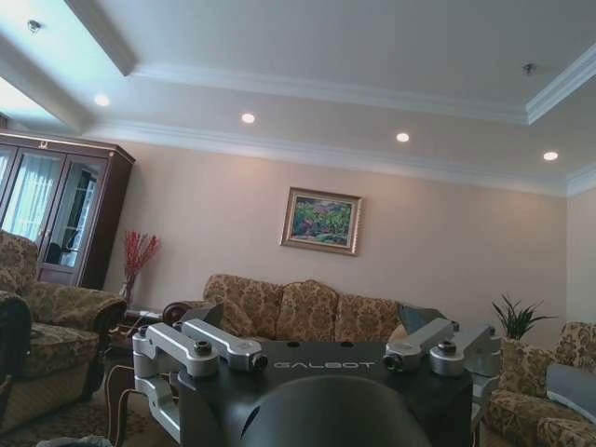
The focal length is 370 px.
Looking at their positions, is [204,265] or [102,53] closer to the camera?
[102,53]

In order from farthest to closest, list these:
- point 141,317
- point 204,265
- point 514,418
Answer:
1. point 204,265
2. point 141,317
3. point 514,418

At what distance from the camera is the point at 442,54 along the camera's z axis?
8.096ft

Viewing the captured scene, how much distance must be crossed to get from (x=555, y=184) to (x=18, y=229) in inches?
213.31

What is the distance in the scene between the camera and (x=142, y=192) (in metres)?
3.886

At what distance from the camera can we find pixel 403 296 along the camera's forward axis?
3.478m

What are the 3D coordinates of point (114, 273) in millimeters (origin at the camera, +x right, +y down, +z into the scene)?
(-1842, 491, 3728)

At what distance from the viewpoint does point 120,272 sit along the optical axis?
146.86 inches

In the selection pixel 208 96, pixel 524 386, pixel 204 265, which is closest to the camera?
pixel 524 386

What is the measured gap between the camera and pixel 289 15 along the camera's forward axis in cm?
232.5

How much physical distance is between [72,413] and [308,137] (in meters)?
2.985

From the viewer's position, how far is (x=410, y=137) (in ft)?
11.344

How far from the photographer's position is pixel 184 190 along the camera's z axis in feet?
12.736

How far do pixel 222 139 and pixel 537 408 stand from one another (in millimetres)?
3483

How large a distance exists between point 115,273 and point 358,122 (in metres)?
2.840

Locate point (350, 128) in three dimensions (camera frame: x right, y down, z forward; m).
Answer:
(0.548, -0.931, 3.465)

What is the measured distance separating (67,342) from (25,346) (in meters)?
0.228

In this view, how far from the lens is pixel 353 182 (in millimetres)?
3859

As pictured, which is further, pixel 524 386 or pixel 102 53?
pixel 102 53

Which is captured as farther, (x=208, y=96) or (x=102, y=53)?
(x=208, y=96)

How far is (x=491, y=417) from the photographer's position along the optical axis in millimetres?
2003

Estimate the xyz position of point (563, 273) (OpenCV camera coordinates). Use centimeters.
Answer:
(272.9, 48.1, 362.1)

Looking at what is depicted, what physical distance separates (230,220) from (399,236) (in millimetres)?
1749
